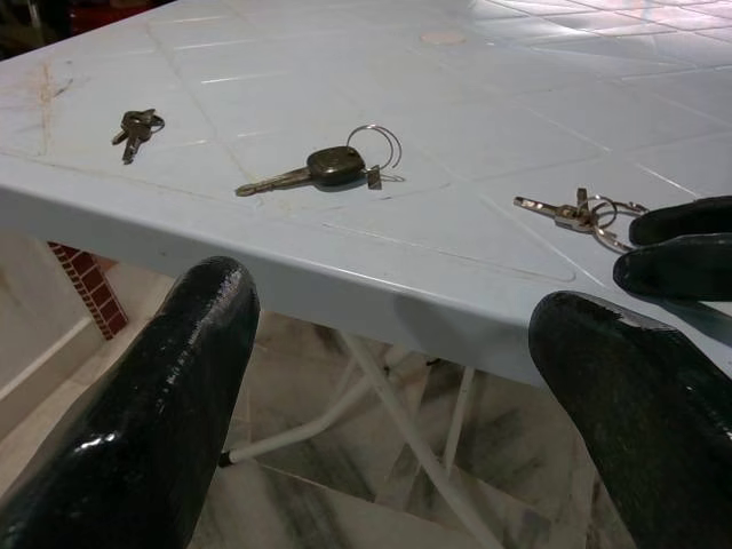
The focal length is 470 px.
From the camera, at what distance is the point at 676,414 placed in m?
0.063

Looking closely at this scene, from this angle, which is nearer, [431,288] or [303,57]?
[431,288]

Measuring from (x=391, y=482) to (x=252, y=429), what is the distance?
296 mm

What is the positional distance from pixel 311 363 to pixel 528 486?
1.644 ft

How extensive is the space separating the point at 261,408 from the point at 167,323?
955 mm

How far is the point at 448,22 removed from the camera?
21.40 inches

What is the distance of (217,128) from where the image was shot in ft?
1.095

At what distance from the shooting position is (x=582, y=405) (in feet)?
0.281

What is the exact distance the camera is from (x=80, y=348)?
103.9cm

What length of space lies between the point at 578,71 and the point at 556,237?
26.3 centimetres

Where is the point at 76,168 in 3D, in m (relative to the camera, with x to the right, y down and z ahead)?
(-0.188, -0.068, 0.296)

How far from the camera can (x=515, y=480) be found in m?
0.858

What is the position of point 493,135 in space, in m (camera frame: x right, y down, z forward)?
(0.086, -0.097, 0.323)

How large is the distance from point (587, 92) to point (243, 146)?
281mm

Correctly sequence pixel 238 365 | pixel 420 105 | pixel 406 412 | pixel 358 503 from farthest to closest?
pixel 358 503 → pixel 406 412 → pixel 420 105 → pixel 238 365

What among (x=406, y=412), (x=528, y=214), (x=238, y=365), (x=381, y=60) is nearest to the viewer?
(x=238, y=365)

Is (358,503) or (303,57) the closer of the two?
(303,57)

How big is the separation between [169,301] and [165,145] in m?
0.274

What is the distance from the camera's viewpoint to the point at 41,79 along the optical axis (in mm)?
416

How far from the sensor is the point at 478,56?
0.451 meters

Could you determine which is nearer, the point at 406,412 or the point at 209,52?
the point at 209,52

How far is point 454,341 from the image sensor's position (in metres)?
0.218

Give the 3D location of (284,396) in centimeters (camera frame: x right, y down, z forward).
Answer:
(-18.1, 25.6, 98.5)
